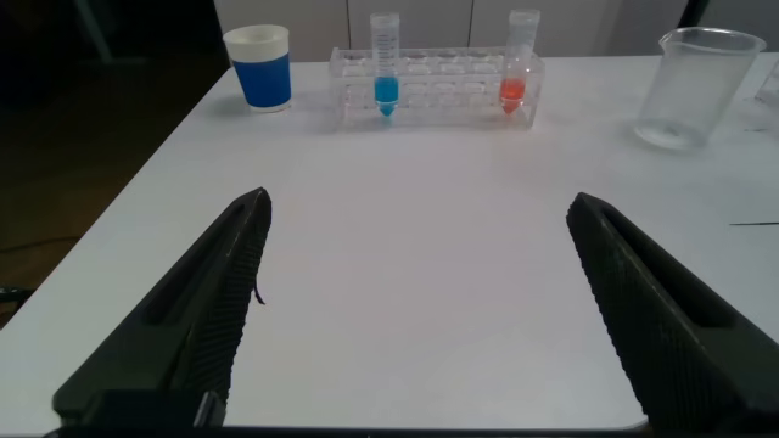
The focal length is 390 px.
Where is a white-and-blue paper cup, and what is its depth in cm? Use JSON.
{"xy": [258, 43], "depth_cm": 45.0}
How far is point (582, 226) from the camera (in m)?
0.11
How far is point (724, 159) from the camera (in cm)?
40.7
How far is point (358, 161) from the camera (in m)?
0.42
